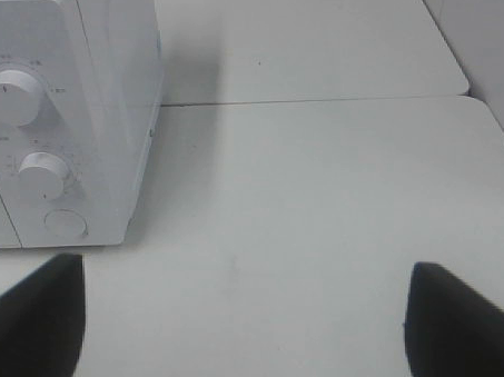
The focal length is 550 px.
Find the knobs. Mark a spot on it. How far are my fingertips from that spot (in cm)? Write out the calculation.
Where the fingertips would meet: at (252, 296), depth ≈ 12.0 cm
Knobs: at (12, 95), depth ≈ 38.7 cm
Forward = object depth − fingertip depth = 38.7 − 12.0 = 26.7 cm
Right of the fingertips ≈ -16.5 cm
Down from the fingertips ≈ -7.1 cm
Straight-line distance = √(forward² + right² + down²) = √(26.7² + (-16.5)² + (-7.1)²) = 32.2 cm
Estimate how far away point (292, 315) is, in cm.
45.7
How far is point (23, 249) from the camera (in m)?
0.53
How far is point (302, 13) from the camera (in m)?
0.89
